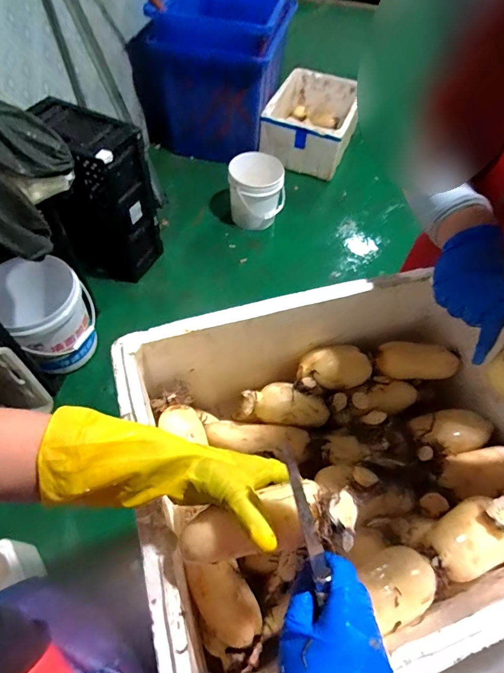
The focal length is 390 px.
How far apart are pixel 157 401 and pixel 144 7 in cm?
174.5

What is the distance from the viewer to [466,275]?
44.7 cm

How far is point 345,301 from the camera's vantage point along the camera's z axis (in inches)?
23.24

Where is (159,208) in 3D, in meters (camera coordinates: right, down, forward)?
(-0.416, -0.575, 1.781)

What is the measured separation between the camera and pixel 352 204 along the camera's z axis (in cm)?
208.4

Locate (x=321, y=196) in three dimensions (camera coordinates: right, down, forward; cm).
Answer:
(36.9, -74.5, 210.7)

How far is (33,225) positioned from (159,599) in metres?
0.94

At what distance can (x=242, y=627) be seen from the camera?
0.47 meters

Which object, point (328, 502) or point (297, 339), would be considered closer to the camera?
point (328, 502)

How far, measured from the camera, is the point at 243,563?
0.54 m

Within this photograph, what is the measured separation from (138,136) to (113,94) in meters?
0.28

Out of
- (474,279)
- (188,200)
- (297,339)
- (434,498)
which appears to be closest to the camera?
(474,279)

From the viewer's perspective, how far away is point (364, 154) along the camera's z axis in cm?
203.6

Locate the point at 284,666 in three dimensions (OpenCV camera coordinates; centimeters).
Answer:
(2.4, 24.0, 28.7)

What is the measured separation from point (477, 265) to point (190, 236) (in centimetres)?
146.7

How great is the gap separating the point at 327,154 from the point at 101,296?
121.8 cm

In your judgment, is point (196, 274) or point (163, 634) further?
point (196, 274)

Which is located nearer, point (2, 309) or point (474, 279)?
point (474, 279)

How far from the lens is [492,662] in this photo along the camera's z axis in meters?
0.51

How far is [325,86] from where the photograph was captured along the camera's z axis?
80.55 inches

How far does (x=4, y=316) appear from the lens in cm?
130.3

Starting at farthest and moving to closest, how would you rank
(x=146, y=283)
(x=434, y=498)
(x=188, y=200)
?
(x=188, y=200) → (x=146, y=283) → (x=434, y=498)

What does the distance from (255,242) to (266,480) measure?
4.884 feet
